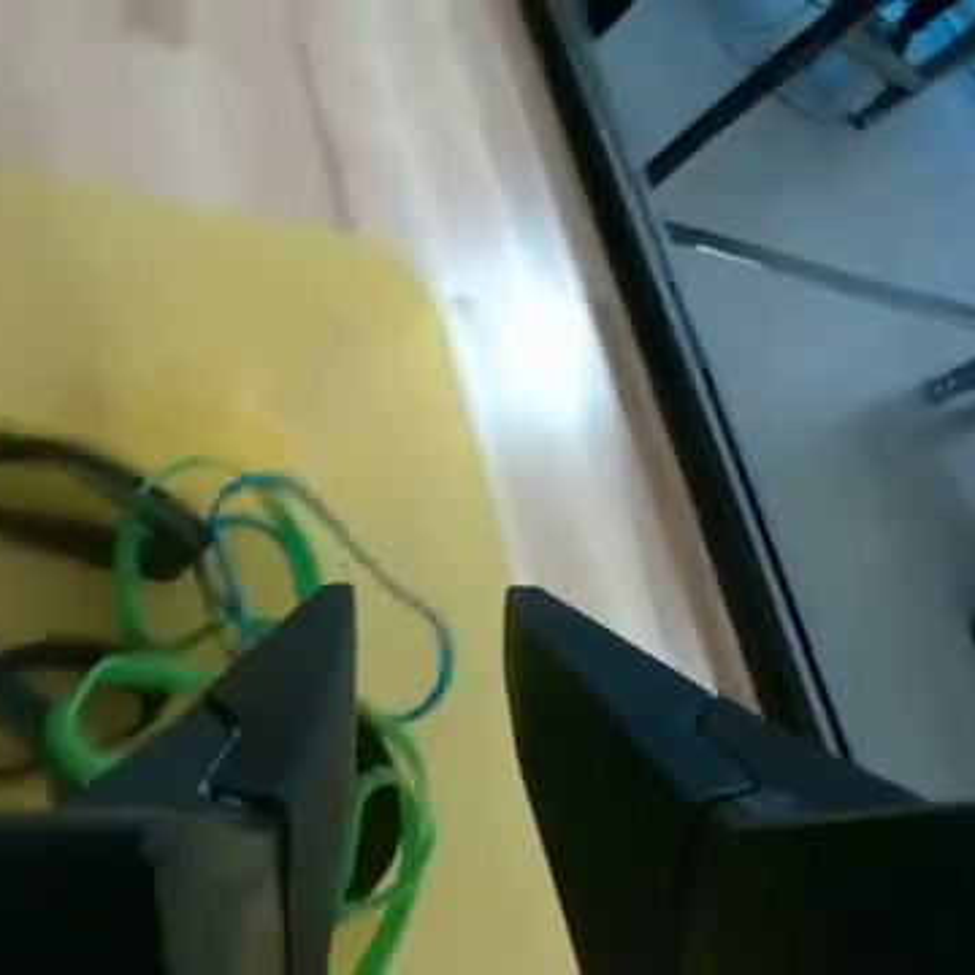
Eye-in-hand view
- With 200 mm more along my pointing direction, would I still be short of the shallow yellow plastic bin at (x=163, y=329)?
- No
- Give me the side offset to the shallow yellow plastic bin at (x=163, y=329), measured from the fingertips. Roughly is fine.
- Left 0.07 m
